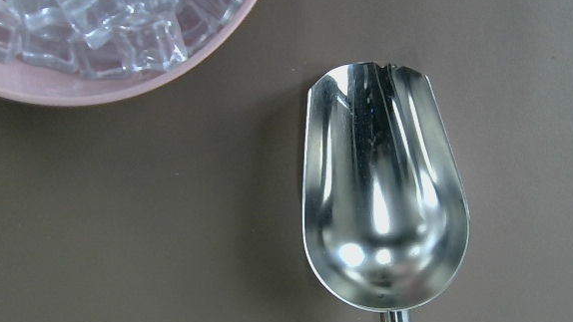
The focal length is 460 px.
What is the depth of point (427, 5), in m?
0.27
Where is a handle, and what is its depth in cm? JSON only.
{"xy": [395, 321], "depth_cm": 27.7}
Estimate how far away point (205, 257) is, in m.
0.31
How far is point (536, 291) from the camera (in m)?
0.33
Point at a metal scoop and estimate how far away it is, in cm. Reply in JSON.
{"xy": [386, 218], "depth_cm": 28.6}
